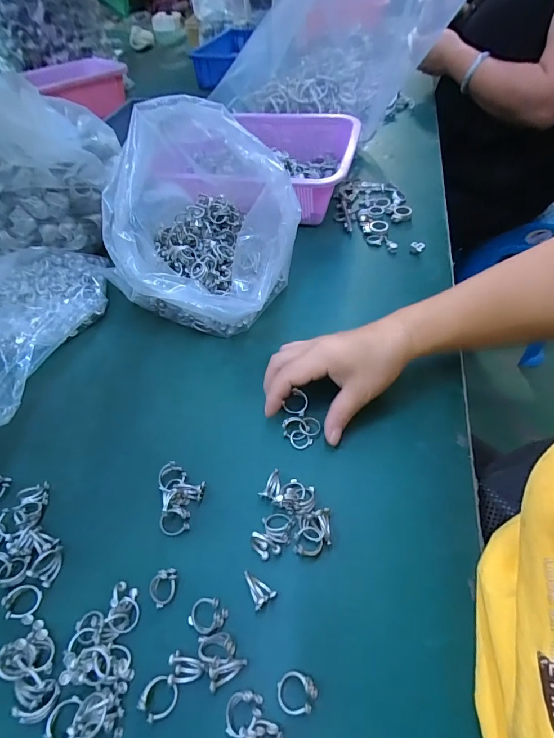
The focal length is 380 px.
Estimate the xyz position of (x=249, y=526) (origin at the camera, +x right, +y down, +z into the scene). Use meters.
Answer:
(-0.022, 0.125, 0.296)

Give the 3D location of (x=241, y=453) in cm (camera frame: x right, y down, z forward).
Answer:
(-3.2, 7.6, 33.7)

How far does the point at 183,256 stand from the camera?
436 mm

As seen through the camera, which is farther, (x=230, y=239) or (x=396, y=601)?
(x=230, y=239)

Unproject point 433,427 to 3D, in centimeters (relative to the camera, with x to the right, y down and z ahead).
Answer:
(14.2, 5.3, 34.1)

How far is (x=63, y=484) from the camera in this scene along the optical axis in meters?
0.33

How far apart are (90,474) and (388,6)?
1292mm

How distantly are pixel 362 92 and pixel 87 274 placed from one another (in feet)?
2.15

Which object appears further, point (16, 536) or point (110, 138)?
point (110, 138)

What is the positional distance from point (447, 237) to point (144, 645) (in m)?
0.55

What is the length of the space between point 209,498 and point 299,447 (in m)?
0.09

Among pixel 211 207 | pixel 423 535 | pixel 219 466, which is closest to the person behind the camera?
pixel 423 535

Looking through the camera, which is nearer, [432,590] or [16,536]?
[432,590]

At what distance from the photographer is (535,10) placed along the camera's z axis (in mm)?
588

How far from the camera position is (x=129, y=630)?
0.847 ft

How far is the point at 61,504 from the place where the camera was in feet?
1.05

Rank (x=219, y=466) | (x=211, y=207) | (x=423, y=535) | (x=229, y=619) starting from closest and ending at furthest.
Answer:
(x=229, y=619), (x=423, y=535), (x=219, y=466), (x=211, y=207)

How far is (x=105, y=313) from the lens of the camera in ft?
1.50

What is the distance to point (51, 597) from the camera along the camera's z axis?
27.4cm

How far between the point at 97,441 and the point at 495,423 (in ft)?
3.77

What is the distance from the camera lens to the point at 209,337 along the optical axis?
42.9 cm

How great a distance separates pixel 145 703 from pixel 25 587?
0.12 meters

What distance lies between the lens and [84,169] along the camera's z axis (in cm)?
43.3
